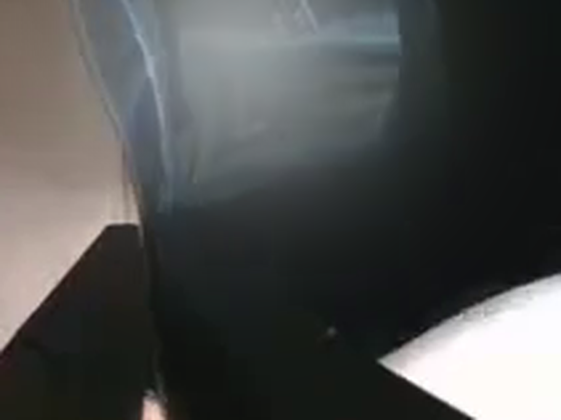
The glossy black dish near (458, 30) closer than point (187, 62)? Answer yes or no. no
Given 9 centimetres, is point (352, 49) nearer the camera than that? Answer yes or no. no
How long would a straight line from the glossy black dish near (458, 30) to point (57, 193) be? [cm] 7.2 centimetres
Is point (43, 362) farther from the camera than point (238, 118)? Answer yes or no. no
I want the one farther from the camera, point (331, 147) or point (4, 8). point (331, 147)
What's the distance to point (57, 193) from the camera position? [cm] 13.1 centimetres
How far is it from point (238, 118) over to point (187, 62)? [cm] 1.2 centimetres
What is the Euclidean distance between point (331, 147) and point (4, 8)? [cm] 5.7 centimetres
